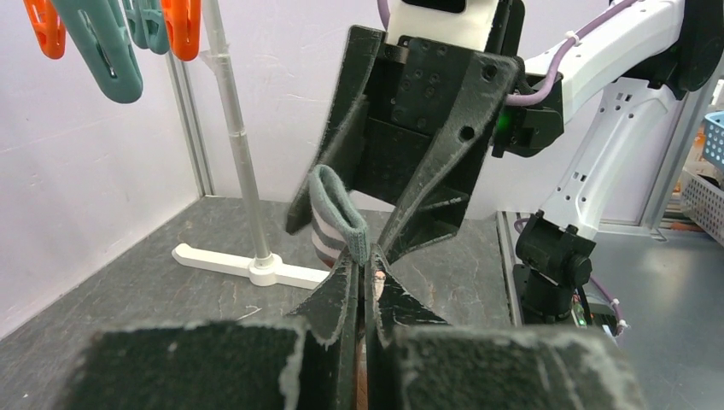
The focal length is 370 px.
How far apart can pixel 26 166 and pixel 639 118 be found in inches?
33.59

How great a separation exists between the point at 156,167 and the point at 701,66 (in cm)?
92.9

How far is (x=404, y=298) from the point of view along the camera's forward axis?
0.090m

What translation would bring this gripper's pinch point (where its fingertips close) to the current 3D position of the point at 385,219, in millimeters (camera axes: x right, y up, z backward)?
(40, -12, -657)

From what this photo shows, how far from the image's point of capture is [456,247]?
27.81 inches

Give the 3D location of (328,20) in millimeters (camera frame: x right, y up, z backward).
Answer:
(-78, 364, -722)

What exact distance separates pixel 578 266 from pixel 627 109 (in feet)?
0.634

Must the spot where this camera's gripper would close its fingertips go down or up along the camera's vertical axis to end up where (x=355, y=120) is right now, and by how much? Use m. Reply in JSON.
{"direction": "up", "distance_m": 0.065}

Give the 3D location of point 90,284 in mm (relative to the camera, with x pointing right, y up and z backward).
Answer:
(-474, -134, -623)

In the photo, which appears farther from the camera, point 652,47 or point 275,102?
point 275,102

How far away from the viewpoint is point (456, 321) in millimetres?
536

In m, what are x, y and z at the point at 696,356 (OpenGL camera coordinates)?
(0.423, -0.194, -0.471)

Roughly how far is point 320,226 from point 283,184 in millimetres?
795

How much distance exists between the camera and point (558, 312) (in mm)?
514

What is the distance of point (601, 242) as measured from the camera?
2.325 ft

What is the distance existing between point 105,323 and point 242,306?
196 mm

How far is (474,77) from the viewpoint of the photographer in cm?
18.3

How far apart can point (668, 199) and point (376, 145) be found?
2.486 ft

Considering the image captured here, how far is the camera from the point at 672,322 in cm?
52.3

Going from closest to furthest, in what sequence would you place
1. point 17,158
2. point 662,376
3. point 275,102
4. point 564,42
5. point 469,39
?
point 469,39
point 564,42
point 662,376
point 17,158
point 275,102

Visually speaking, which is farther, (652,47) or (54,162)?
(54,162)

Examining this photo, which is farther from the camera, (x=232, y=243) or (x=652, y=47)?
(x=232, y=243)

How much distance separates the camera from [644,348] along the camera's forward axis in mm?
484

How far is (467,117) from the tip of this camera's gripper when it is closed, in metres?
0.087

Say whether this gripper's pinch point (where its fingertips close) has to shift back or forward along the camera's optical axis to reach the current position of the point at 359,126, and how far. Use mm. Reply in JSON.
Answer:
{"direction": "forward", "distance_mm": 62}

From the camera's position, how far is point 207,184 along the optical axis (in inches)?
37.51

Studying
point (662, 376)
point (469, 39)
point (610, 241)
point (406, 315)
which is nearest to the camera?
point (406, 315)
